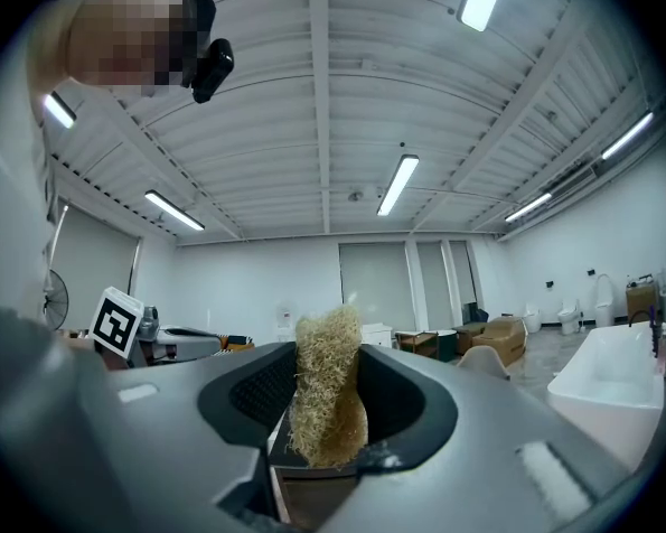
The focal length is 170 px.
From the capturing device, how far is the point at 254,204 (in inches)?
99.23

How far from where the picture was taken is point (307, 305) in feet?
10.549

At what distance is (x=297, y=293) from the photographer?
3258 mm

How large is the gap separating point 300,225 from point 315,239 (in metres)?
0.416

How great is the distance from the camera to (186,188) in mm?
1725

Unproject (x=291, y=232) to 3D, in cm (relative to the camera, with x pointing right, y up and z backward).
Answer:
(-85.7, 70.7, -339.0)

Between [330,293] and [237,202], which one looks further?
[330,293]

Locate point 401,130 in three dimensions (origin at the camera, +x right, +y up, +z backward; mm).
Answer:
(698, 1376, -1360)

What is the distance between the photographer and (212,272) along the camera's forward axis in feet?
10.847

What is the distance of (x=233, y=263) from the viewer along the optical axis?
3365 millimetres

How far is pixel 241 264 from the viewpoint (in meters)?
3.365

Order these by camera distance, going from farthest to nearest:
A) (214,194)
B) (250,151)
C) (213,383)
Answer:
(214,194)
(250,151)
(213,383)

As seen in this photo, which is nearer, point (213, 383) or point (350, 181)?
point (213, 383)

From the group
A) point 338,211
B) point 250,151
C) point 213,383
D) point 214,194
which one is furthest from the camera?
point 338,211

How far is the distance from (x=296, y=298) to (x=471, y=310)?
4.032 meters

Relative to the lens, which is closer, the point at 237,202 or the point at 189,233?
the point at 237,202

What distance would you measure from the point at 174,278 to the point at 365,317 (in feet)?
15.098

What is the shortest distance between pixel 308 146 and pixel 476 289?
14.840 ft

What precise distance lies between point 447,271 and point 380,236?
5.796 ft

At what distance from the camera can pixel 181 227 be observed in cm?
293.0

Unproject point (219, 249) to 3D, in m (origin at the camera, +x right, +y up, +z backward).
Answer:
(-2.600, 0.390, -3.435)

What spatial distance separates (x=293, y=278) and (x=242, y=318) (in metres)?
1.361

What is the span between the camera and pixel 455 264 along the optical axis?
3504 mm
